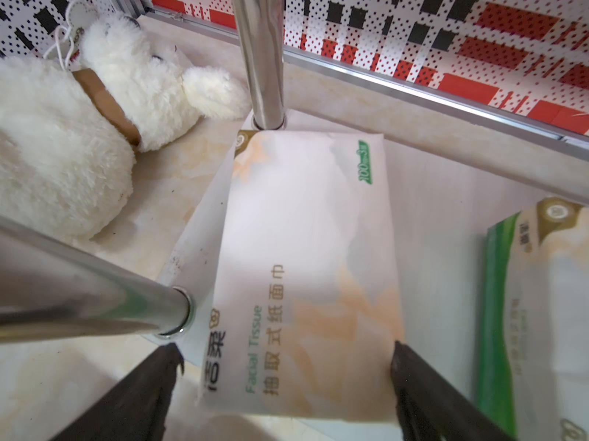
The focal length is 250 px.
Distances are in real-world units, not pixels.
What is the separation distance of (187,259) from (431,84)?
1.273 feet

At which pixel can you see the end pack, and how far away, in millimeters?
(305, 248), 116 millimeters

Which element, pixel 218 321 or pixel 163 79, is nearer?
pixel 218 321

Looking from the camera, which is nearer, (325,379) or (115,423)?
(115,423)

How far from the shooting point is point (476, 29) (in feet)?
0.98

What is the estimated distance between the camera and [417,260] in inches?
6.95

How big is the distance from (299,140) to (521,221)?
136mm

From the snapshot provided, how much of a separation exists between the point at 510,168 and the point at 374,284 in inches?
10.99

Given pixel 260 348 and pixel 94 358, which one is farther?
pixel 94 358

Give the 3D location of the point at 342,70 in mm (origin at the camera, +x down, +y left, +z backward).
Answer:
(-207, -69, -368)

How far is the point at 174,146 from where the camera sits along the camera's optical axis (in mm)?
278

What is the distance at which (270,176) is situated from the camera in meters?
0.13

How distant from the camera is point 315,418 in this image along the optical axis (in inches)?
3.78

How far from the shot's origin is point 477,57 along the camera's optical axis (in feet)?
1.05

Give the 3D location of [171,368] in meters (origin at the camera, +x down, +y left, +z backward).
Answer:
(0.055, 0.049, -0.096)

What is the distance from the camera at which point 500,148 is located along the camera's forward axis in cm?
29.9

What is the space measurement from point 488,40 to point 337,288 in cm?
36.2

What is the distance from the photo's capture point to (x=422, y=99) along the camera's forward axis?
349mm
